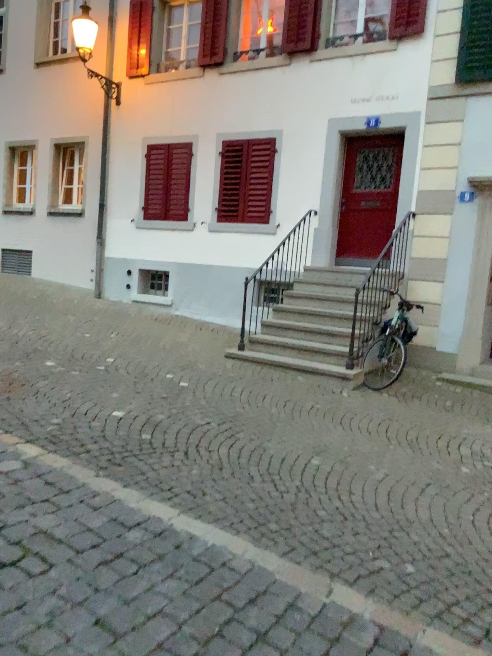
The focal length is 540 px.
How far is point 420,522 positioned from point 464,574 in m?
0.50

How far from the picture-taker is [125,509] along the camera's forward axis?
2.88 m

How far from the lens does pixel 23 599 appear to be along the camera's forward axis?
202 centimetres

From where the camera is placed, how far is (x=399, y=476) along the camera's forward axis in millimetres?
3951

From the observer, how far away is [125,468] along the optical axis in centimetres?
341

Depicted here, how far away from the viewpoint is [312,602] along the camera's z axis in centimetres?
234

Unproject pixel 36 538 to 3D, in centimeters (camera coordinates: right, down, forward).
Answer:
(-94, 98, 245)

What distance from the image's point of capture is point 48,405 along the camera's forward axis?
14.4ft

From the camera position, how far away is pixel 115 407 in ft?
15.0

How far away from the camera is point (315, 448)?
4305 millimetres

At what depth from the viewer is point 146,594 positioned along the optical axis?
218 cm

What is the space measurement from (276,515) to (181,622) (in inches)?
45.7

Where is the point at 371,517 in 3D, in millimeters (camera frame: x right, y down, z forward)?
(760, 1182, 3262)

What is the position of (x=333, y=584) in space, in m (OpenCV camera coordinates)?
(0.41, 1.22, 2.52)

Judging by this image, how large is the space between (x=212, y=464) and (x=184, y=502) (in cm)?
64

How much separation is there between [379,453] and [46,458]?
8.32 feet
